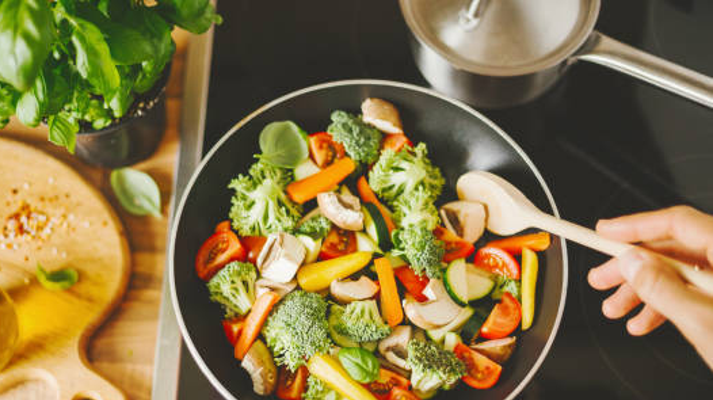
Give me the width of the carrot slice at column 320, row 181, please. Answer: 16 millimeters
How long is the carrot slice at column 320, row 181, as best you can tell? Answer: 56 millimeters
Is the broccoli floret at column 297, row 328 small enough across to fit a 30 millimeters opening? Answer: No
From this vantage point, how far off is the frying pan at column 452, row 157? Answer: 603 millimeters
How long would the sliced mushroom at column 431, row 312 be if I held it up to a ruler? Answer: 41 millimeters
